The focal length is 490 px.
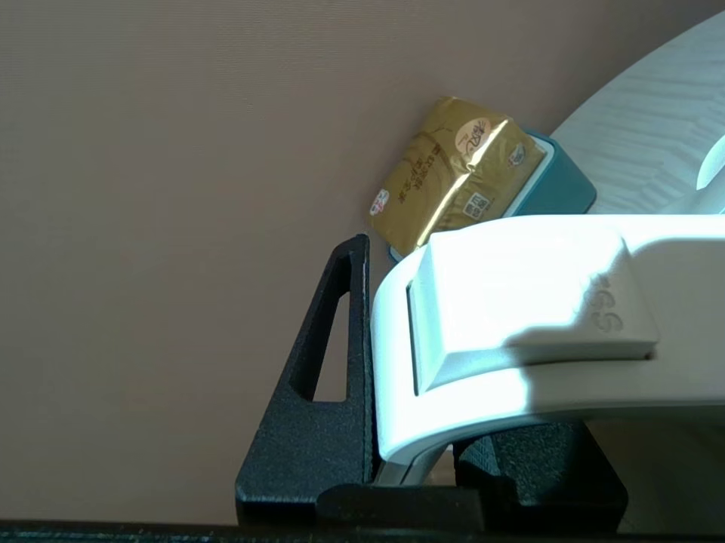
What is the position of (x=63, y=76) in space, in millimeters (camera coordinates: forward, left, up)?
(321, 194, 127)

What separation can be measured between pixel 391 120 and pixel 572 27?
0.231 meters

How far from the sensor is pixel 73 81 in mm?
325

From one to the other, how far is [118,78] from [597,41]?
49.1cm

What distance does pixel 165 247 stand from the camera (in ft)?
1.349

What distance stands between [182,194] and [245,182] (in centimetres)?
5.3

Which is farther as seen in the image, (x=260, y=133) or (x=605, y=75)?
(x=605, y=75)

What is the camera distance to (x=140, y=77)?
0.344m

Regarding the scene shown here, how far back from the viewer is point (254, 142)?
0.407 m

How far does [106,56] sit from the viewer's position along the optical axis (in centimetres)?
32.8

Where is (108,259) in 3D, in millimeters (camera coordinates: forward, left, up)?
(391, 202, 10)

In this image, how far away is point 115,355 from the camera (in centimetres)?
43.4

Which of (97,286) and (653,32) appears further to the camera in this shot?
(653,32)

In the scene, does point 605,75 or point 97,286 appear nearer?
point 97,286

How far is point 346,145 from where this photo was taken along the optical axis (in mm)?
452

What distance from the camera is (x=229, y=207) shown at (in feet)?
1.386

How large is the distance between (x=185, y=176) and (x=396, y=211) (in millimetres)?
193

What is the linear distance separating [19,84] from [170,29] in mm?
101

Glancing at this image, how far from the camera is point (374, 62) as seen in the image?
0.427 meters

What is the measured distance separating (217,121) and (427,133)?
19.2 cm

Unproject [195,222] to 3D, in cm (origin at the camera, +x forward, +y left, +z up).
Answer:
(41.4, 14.0, 4.0)
